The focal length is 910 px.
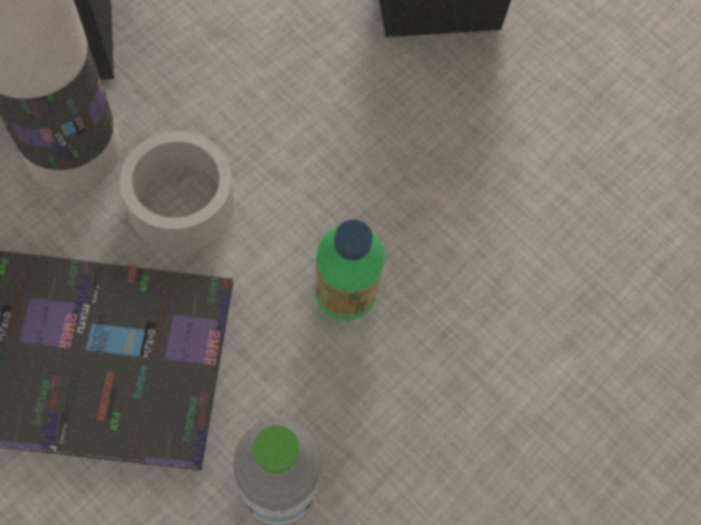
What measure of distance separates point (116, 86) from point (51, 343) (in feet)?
0.88

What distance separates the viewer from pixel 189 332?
785 mm

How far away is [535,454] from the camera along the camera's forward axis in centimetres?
77.6

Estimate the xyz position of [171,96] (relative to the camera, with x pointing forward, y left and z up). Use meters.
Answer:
(0.891, 0.175, 0.162)

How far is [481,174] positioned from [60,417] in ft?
1.45

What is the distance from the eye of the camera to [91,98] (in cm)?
75.3

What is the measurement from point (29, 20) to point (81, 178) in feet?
0.71

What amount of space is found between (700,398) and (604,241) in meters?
0.17

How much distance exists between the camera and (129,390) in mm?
762

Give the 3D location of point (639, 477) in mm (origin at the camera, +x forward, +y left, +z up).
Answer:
(773, -247, -185)

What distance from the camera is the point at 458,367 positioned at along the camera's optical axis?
0.80 metres

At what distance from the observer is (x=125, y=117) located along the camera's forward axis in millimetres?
879

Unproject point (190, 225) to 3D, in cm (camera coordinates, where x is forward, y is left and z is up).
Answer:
(78.7, 13.8, 3.2)

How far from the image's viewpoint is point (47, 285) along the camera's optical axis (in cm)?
79.4

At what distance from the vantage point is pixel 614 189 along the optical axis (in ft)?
2.89

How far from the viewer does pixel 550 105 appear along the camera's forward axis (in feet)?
3.00

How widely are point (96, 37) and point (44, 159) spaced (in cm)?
12.7

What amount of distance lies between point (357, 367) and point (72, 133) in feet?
1.02
